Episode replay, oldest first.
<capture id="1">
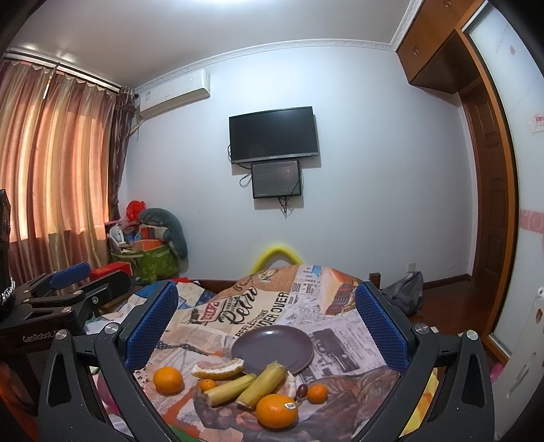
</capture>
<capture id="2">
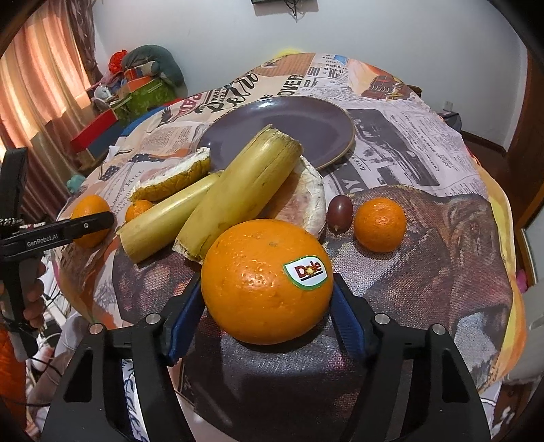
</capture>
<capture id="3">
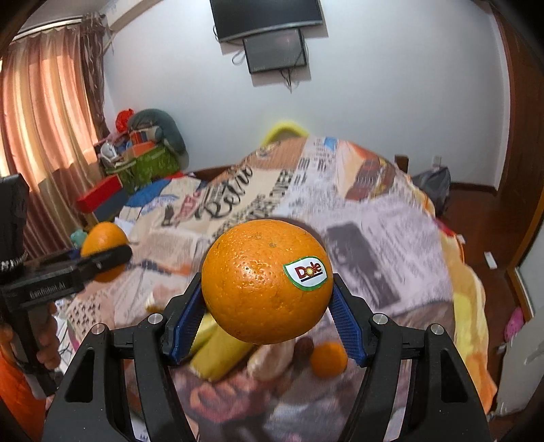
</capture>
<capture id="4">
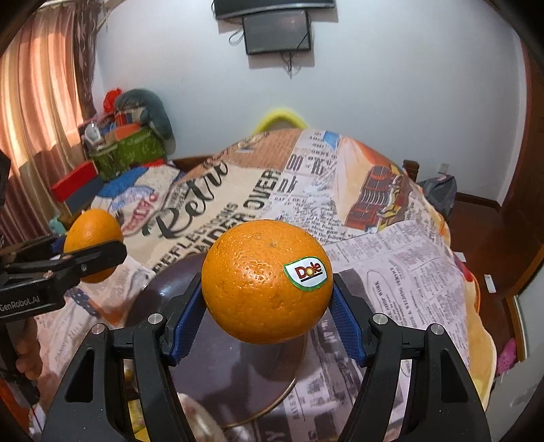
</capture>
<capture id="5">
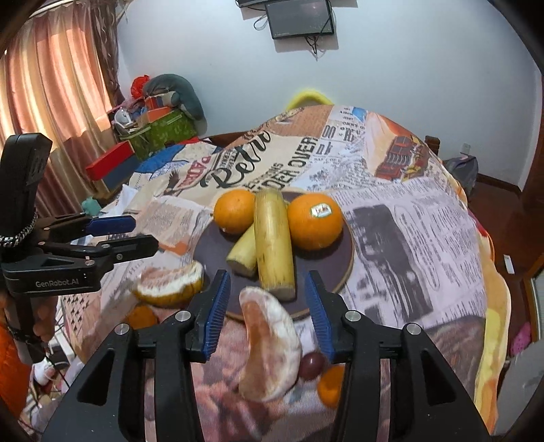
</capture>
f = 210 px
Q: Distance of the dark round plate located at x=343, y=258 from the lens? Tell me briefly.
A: 0.2 m or so.
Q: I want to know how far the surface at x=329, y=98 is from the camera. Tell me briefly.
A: Looks like 1.2 m.
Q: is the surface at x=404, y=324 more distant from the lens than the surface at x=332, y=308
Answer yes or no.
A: yes
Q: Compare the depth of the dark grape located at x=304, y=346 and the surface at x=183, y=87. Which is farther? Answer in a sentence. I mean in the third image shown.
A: The surface at x=183, y=87, it's more distant.
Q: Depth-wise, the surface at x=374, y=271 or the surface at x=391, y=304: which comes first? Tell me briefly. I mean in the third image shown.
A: The surface at x=391, y=304, by the look of it.
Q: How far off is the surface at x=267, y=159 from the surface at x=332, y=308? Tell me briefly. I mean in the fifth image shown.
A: ~0.4 m
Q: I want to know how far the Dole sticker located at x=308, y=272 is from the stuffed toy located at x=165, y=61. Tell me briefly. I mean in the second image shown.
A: Estimated: 1.8 m.
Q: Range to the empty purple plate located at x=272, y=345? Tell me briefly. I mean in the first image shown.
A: 0.5 m.
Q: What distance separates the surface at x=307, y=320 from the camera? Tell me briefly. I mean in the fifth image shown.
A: Depth: 0.2 m.
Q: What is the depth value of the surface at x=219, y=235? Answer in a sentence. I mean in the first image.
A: It's 1.9 m away.
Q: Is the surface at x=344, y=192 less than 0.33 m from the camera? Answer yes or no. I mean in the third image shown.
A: no
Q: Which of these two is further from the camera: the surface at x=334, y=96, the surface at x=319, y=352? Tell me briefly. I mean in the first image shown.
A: The surface at x=334, y=96, I'd say.
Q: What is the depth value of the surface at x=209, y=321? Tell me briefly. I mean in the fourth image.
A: Estimated at 0.2 m.
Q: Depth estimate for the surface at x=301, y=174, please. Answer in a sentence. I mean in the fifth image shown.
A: It's about 0.4 m away.
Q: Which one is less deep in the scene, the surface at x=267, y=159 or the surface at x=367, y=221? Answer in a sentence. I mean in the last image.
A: I'd say the surface at x=367, y=221.
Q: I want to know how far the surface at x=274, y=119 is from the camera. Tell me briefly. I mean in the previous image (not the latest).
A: Maybe 1.3 m.
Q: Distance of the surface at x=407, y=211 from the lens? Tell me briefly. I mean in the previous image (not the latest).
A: Depth: 0.3 m.
